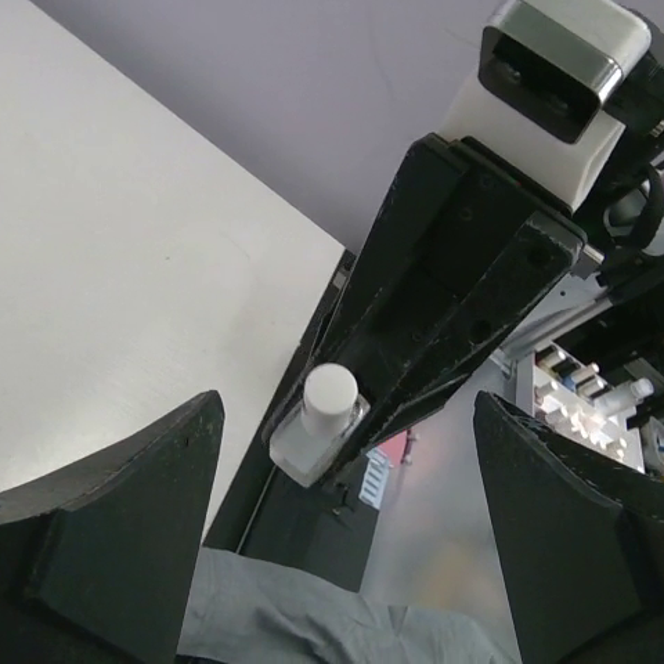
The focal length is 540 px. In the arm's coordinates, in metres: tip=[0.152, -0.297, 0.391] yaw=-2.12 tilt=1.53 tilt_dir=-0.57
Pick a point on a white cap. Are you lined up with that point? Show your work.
White cap: at (329, 386)
Where the gripper would land if lowered vertically: (319, 423)
Error right in the picture ≈ 0.000 m
Error up in the picture ≈ 0.011 m
Picture right, in the arm's axes = (cos(yaw), sin(yaw)) = (cos(-2.12), sin(-2.12)) = (-0.522, -0.853)
Picture up, in the arm's axes = (-sin(yaw), cos(yaw)) = (0.853, -0.522)
Move = error right * picture right + error up * picture up = 0.000 * (-0.522, -0.853) + 0.011 * (0.853, -0.522) = (0.009, -0.006) m
New position = tip + move = (0.152, -0.297) + (0.009, -0.006) = (0.161, -0.303) m
Length of the move = sqrt(0.009^2 + (-0.006)^2) = 0.011 m
Lined up (within 0.02 m)? 0.011 < 0.02, so yes
